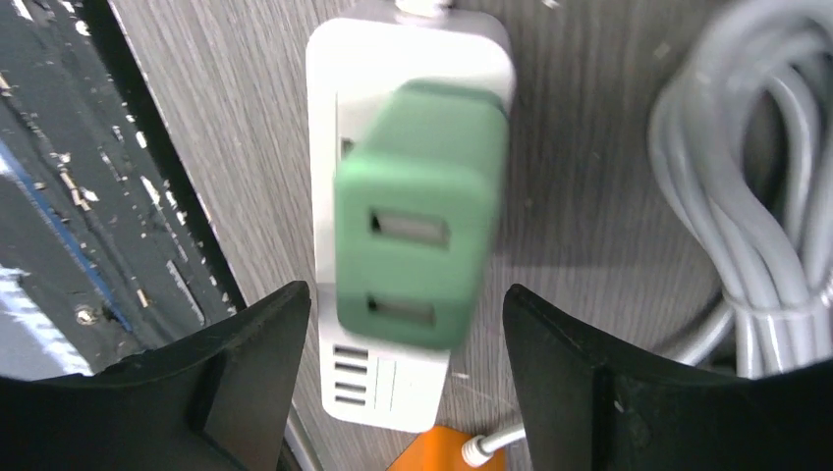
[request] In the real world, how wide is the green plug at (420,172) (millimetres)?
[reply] I'd estimate 25 millimetres.
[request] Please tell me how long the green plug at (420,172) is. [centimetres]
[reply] That's around 5.3 centimetres.
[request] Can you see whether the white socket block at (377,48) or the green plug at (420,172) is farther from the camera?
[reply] It's the white socket block.
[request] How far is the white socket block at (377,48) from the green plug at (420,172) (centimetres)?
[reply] The distance is about 4.6 centimetres.
